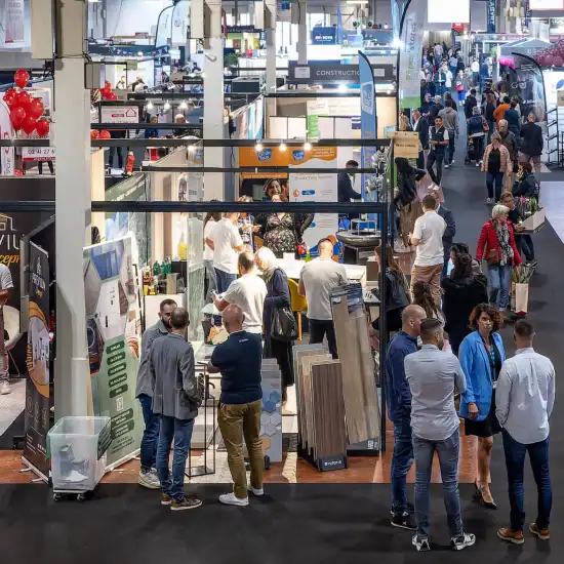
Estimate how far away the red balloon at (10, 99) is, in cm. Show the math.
Edges: (9, 88), (9, 108)
Actual span ≈ 30.9 cm
Apparent span = 108 - 88 = 20 px
Focal length ≈ 1160 px
Depth = focal length · actual span / apparent span = 1160 · 30.9 / 20 = 1792.2 cm
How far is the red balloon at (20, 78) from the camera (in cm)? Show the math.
Edges: (21, 69), (21, 89)
Actual span ≈ 33.0 cm
Apparent span = 89 - 69 = 20 px
Depth = focal length · actual span / apparent span = 1160 · 33.0 / 20 = 1914.0 cm
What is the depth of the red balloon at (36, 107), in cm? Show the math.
Edges: (36, 98), (36, 118)
Actual span ≈ 32.1 cm
Apparent span = 118 - 98 = 20 px
Depth = focal length · actual span / apparent span = 1160 · 32.1 / 20 = 1861.8 cm
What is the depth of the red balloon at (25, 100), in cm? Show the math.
Edges: (25, 90), (25, 111)
Actual span ≈ 32.0 cm
Apparent span = 111 - 90 = 21 px
Depth = focal length · actual span / apparent span = 1160 · 32.0 / 21 = 1767.6 cm
